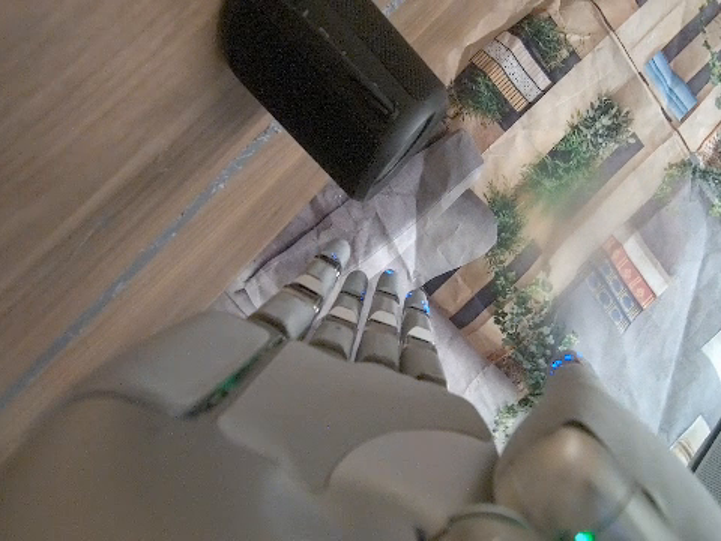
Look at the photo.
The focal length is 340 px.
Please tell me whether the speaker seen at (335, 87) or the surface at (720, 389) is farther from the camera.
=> the surface at (720, 389)
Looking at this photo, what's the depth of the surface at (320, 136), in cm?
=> 18.7 centimetres
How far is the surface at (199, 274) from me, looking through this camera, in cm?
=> 41.0 centimetres
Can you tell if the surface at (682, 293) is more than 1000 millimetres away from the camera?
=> nope
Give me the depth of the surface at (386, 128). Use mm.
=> 168 millimetres
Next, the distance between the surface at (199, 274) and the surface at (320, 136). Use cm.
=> 28.2 centimetres
